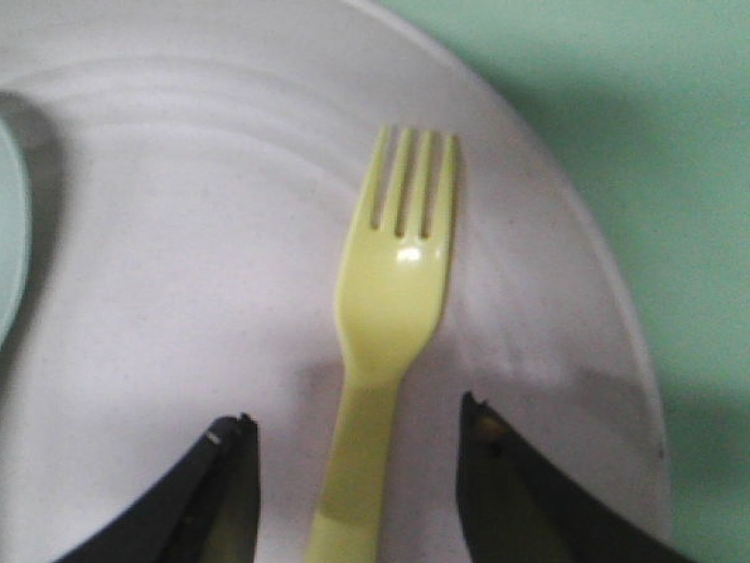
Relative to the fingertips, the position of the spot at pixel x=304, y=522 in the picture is lower.
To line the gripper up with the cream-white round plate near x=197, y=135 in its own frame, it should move 0.040m left and 0.051m up.
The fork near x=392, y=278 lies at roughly 0.147m from the camera.
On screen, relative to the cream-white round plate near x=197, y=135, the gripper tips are lower.
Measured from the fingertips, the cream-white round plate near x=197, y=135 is 0.091m away.
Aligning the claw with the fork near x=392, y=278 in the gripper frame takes 0.009m right and 0.022m up.
